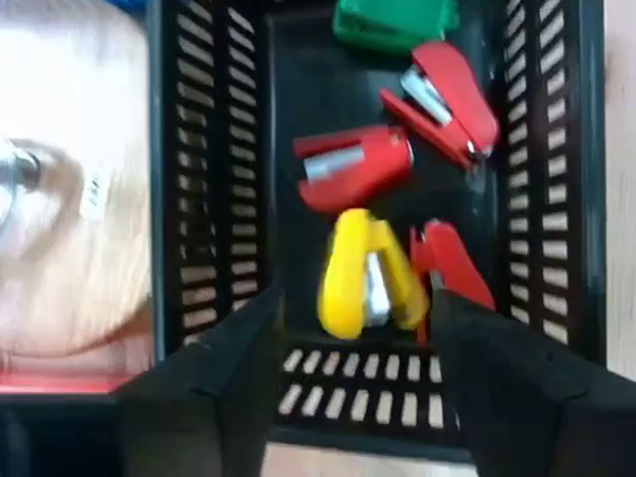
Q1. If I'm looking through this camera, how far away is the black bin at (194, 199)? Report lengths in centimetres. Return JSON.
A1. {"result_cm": 12.9}

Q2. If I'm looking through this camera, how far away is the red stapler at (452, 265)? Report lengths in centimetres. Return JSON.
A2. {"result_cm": 13.3}

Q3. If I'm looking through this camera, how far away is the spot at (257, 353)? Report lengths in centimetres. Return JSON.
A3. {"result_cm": 7.6}

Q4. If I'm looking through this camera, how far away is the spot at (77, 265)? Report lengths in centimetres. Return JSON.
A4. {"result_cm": 15.2}

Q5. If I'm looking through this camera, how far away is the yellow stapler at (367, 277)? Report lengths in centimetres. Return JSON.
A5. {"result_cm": 13.0}

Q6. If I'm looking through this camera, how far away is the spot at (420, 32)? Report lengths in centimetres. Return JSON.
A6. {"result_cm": 13.7}

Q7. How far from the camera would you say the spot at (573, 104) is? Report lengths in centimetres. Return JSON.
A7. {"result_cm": 9.6}

